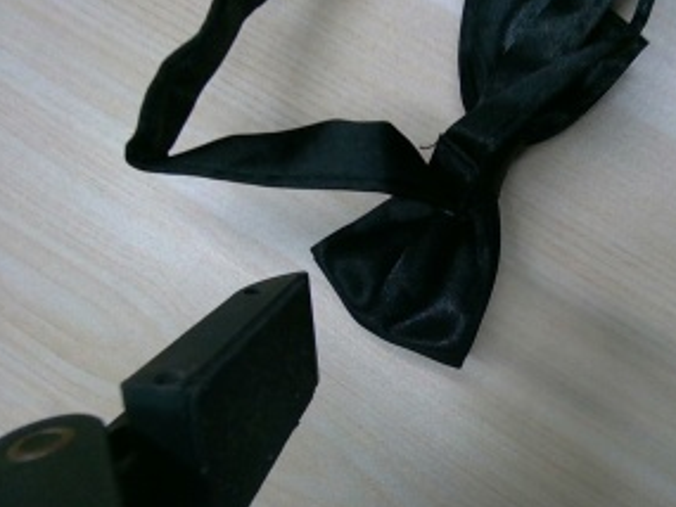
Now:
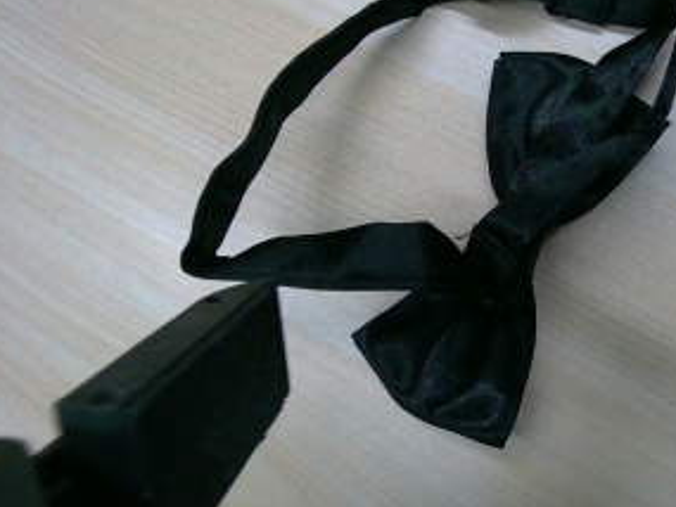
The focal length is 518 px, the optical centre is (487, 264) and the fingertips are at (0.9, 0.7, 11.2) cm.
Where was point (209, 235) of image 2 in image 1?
[159, 131]
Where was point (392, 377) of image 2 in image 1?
[351, 294]
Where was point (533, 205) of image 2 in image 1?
[500, 114]
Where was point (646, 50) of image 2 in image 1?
out of view
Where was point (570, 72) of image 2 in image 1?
out of view
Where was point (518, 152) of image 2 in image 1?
[490, 65]
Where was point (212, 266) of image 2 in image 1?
[159, 161]
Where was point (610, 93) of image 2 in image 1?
[588, 5]
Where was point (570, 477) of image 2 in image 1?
[527, 402]
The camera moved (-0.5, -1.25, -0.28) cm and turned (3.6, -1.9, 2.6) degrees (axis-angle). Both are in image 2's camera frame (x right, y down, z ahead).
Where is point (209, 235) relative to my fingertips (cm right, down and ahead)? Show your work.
In image 1: (159, 131)
Lens distortion: small
With the camera's turn undone = (159, 131) rotated by (-3.6, 1.9, -2.6) degrees = (182, 182)
Parallax in y = 182 - 235 = -53 px
Pixels from centre = 182 - 264 = -82 px
Depth = (focal length * move down - pixels from centre * move ahead) / parallax = (518 * (-1.25) - (-82) * (-0.28)) / (-53) = (-647.5 - 22.96) / (-53) = -670.46 / (-53) = 12.7 cm
Right of the camera = (x - centre x) * depth / focal length = (209 - 487) * 12.7 / 518 = -6.8 cm
Down from the camera = (y - centre y) * depth / focal length = (235 - 264) * 12.7 / 518 = -0.7 cm
From the fingertips = (right, down, depth) - fingertips = (-6.8, -0.7, 12.7) - (0.9, 0.7, 11.2) = (-7.7, -1.4, 1.5) cm
Is that point where the fingertips would close? no
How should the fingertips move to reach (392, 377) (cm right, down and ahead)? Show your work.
In image 1: (351, 294)
Lens distortion: small
With the camera's turn undone = (351, 294) rotated by (-3.6, 1.9, -2.6) degrees = (371, 332)
Parallax in y = 332 - 377 = -45 px
Pixels from centre = 332 - 264 = 68 px
Depth = (focal length * move down - pixels from centre * move ahead) / parallax = (518 * (-1.25) - 68 * (-0.28)) / (-45) = (-647.5 - (-19.04)) / (-45) = -628.46 / (-45) = 14.0 cm
Right of the camera = (x - centre x) * depth / focal length = (392 - 487) * 14.0 / 518 = -2.6 cm
Down from the camera = (y - centre y) * depth / focal length = (377 - 264) * 14.0 / 518 = 3.1 cm
From the fingertips = (right, down, depth) - fingertips = (-2.6, 3.1, 14.0) - (0.9, 0.7, 11.2) = (-3.5, 2.4, 2.8) cm
Is that point where the fingertips would close? no
